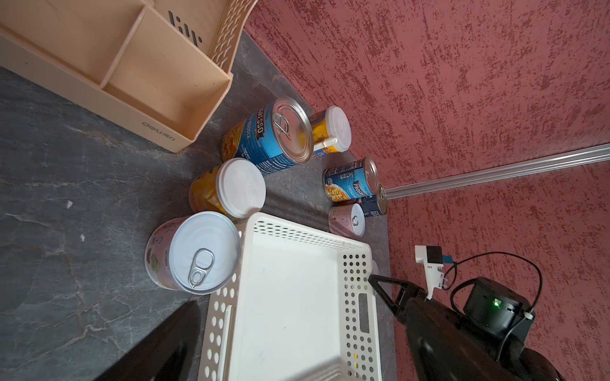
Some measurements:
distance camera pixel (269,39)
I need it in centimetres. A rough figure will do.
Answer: roughly 45 cm
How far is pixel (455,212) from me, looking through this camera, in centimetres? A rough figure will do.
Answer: roughly 82 cm
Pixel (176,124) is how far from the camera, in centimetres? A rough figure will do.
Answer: roughly 27 cm
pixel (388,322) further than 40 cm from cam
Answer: yes
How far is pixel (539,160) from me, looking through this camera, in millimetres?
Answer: roughly 698 mm
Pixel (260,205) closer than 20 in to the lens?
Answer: yes
